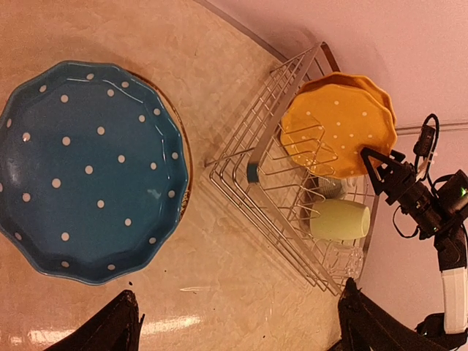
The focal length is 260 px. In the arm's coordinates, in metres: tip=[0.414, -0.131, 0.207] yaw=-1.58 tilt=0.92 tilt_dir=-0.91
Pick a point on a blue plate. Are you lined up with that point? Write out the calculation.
Blue plate: at (95, 177)
Going straight down, the gripper lands at: (107, 242)
Offset right in the image ≈ -0.010 m
Offset up in the image ≈ 0.059 m
Image right, in the arm's axes = (cos(yaw), sin(yaw)) = (cos(-1.58), sin(-1.58)) = (-0.009, -1.000)
Image up, in the arm's axes = (-sin(yaw), cos(yaw)) = (1.000, -0.009)
Move = offset right * image right + offset up * image up = -0.010 * (-0.009, -1.000) + 0.059 * (1.000, -0.009) = (0.059, 0.009) m
Goal = tip + move = (0.414, -0.131) + (0.059, 0.009) = (0.473, -0.122) m
Length of the move = sqrt(0.059^2 + 0.009^2) = 0.060 m
Lined up (within 0.02 m)? 0.060 >= 0.02, so no
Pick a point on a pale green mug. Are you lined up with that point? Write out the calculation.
Pale green mug: at (344, 219)
Going straight down, the gripper lands at: (107, 242)
Offset right in the image ≈ 0.362 m
Offset up in the image ≈ -0.011 m, ignoring height (the point only appears above the landing spot because of the viewpoint)
Image right, in the arm's axes = (cos(yaw), sin(yaw)) = (cos(-1.58), sin(-1.58)) = (-0.009, -1.000)
Image up, in the arm's axes = (-sin(yaw), cos(yaw)) = (1.000, -0.009)
Move = offset right * image right + offset up * image up = 0.362 * (-0.009, -1.000) + (-0.011) * (1.000, -0.009) = (-0.014, -0.362) m
Goal = tip + move = (0.414, -0.131) + (-0.014, -0.362) = (0.400, -0.493) m
Length of the move = sqrt((-0.014)^2 + (-0.362)^2) = 0.362 m
Lined up (within 0.02 m)? 0.362 >= 0.02, so no
